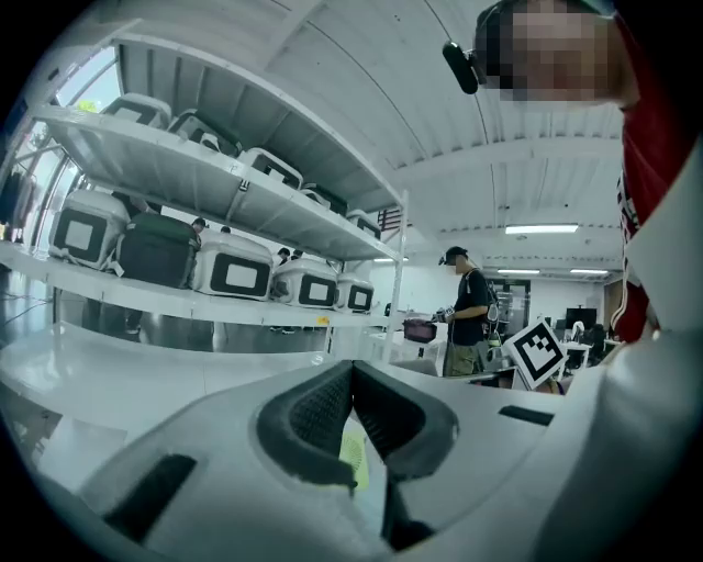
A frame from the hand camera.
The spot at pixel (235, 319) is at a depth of 0.413 m.
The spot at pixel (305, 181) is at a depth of 1.055 m.
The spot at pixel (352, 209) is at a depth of 1.366 m.
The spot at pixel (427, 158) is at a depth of 1.673 m.
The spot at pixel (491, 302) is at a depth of 1.211 m.
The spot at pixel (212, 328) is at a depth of 2.091 m.
